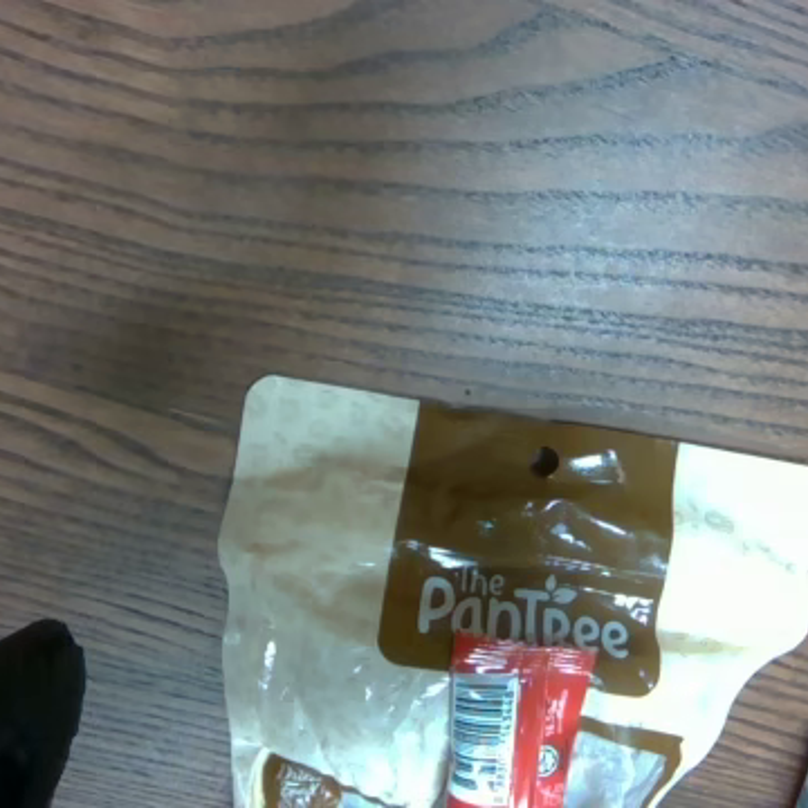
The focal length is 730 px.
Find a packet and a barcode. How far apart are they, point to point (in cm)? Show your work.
Packet: at (434, 519), depth ≈ 18.1 cm
Barcode: at (483, 692), depth ≈ 17.2 cm
Offset in the image plane ≈ 4.1 cm
Depth offset = 18.1 - 17.2 = 0.9 cm
Total distance = √(offset in the image plane² + depth offset²) = √(4.1² + 0.9²) = 4.2 cm
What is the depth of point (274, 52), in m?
0.171
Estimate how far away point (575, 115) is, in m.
0.178
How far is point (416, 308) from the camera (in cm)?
18.5
